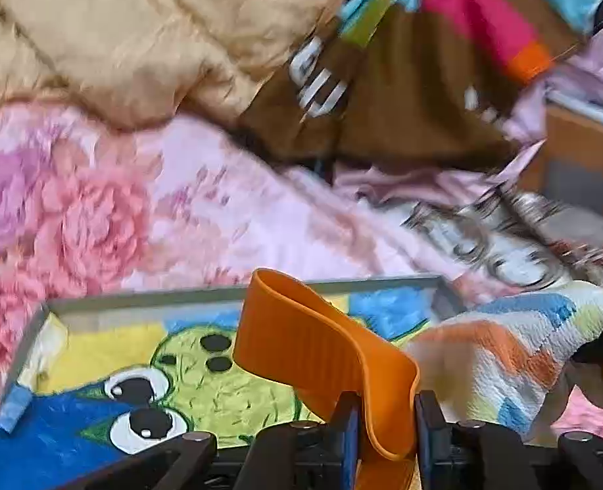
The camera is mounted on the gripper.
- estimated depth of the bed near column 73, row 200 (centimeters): 47
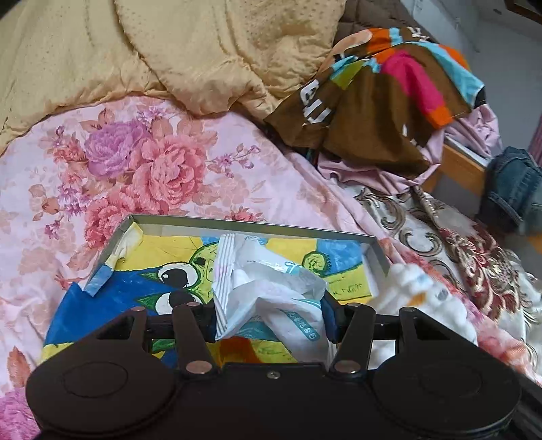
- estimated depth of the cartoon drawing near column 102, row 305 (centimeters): 22
